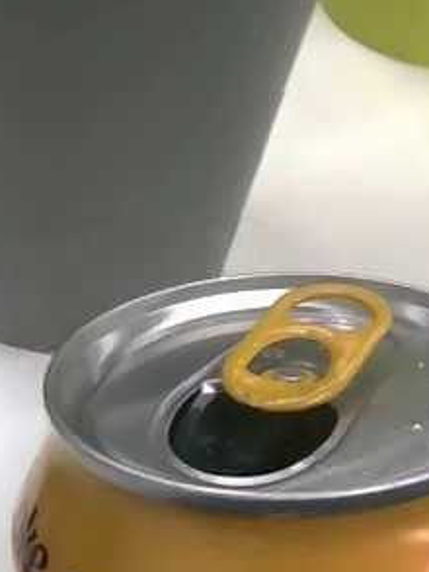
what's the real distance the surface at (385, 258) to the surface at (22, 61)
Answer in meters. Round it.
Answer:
approximately 0.26 metres
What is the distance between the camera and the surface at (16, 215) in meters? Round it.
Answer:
approximately 0.27 metres
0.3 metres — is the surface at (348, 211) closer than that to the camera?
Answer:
no
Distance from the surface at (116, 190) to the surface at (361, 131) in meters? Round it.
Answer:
approximately 0.25 metres
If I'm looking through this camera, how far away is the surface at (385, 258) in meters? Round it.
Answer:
approximately 0.42 metres
